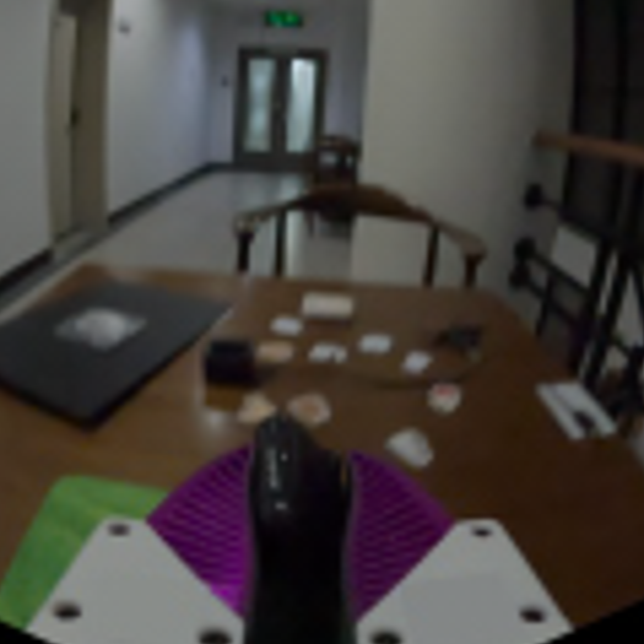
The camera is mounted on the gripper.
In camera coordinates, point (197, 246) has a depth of 3.353 m.
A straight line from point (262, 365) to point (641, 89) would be 5.422 m long.
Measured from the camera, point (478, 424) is 0.432 m away.
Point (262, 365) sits 0.507 m from the camera.
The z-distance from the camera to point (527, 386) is 0.498 m.
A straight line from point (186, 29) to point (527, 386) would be 5.716 m long.
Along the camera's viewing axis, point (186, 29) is 4.647 m out.
